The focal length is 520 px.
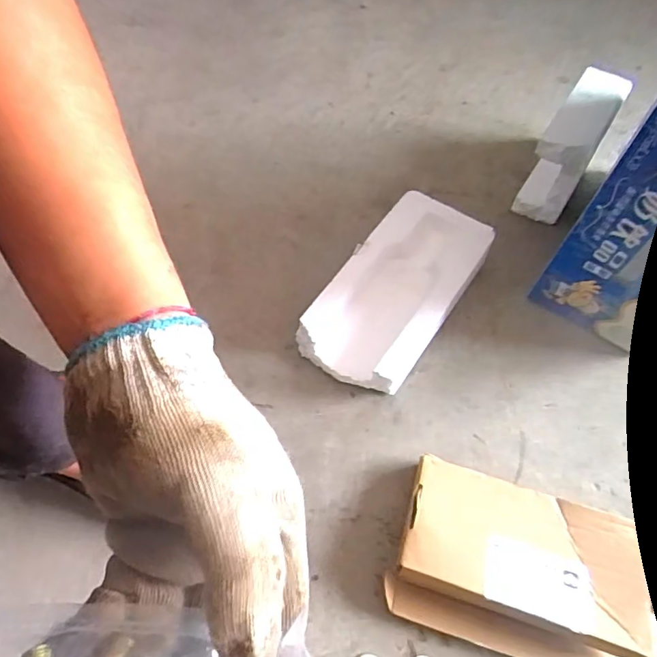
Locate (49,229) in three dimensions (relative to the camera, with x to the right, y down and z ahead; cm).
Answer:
(-11.4, -4.0, 21.0)

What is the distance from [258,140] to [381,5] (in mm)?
359

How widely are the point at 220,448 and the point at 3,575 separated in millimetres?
383

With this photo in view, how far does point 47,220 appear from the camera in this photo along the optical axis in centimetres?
21.0

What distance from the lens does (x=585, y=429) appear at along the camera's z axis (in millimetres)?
501

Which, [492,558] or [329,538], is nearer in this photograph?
[492,558]

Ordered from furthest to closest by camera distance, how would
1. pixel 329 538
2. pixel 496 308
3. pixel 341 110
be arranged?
pixel 341 110, pixel 496 308, pixel 329 538

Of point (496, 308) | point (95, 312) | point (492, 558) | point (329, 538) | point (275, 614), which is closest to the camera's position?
point (275, 614)

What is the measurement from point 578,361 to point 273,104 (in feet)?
1.69

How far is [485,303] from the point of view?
1.869 ft

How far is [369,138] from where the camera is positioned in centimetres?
69.4

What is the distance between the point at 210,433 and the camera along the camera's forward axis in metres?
0.18

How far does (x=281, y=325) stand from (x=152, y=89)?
0.44 m

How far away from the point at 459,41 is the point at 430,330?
53.5 centimetres

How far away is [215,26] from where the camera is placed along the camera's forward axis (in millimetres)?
805

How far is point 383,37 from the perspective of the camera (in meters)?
0.79

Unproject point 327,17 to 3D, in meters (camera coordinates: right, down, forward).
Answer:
(-0.001, -0.488, 0.808)

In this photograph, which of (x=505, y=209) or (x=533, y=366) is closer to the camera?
(x=533, y=366)

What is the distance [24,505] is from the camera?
456mm

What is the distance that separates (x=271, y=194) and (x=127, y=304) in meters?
0.45

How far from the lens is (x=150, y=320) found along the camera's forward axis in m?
0.20

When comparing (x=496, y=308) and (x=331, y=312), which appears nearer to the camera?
(x=331, y=312)

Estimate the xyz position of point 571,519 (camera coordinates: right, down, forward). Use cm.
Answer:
(20.3, 15.9, 43.0)
